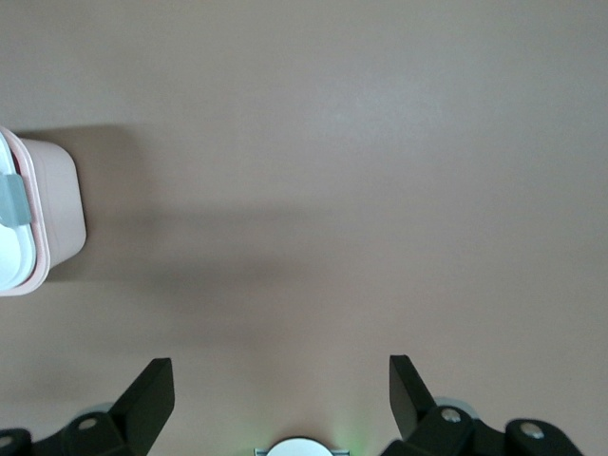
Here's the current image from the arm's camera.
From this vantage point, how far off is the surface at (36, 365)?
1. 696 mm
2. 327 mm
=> 1
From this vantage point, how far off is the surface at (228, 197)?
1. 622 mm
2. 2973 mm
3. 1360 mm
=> 1
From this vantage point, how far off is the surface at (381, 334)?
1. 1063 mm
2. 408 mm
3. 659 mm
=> 3
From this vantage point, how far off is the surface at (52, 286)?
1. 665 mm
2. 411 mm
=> 1
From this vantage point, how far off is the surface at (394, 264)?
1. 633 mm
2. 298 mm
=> 1
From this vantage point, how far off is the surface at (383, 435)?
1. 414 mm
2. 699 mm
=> 2
